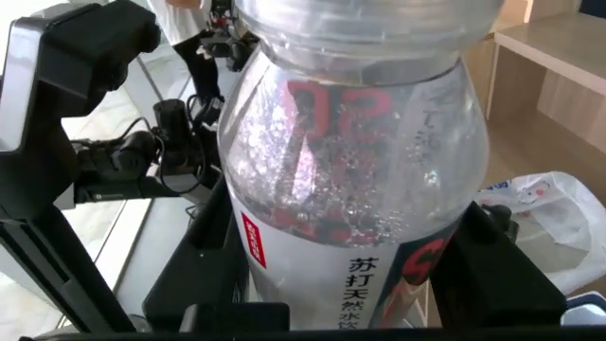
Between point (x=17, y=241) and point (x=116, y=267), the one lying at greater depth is point (x=116, y=267).
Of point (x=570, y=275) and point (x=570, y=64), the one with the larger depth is point (x=570, y=64).
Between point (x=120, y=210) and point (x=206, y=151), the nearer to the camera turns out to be point (x=206, y=151).
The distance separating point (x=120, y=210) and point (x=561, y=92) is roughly 239.7cm.
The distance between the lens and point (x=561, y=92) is 83.6cm.
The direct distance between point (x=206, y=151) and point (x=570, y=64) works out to 70.7cm.
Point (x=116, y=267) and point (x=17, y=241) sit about 176.6cm from each other.
